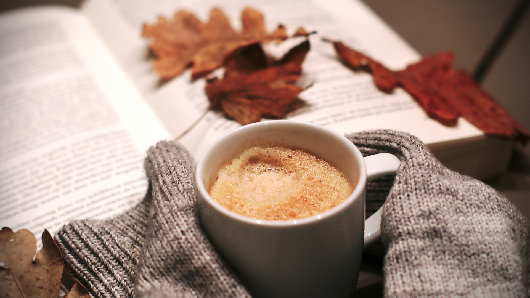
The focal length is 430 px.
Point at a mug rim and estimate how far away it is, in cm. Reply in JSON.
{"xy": [290, 221], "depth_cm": 18.7}
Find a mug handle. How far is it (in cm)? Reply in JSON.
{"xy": [372, 173], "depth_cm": 21.7}
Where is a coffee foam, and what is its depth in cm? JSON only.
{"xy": [279, 184], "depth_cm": 23.2}
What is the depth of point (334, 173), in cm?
23.6
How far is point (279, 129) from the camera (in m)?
0.24
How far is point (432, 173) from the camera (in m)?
0.23
